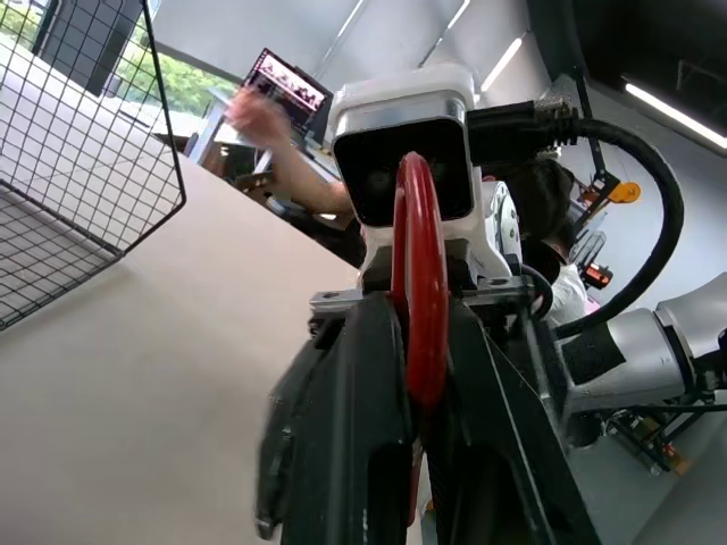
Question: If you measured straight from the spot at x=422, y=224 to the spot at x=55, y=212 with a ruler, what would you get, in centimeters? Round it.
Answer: approximately 37 cm

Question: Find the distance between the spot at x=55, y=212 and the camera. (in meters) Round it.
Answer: approximately 0.34 m

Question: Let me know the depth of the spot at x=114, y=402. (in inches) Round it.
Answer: approximately 10 in

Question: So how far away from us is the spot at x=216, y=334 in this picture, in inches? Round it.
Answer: approximately 14 in

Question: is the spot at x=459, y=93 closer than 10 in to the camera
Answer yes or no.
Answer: yes

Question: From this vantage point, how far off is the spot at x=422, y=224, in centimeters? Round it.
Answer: approximately 7 cm

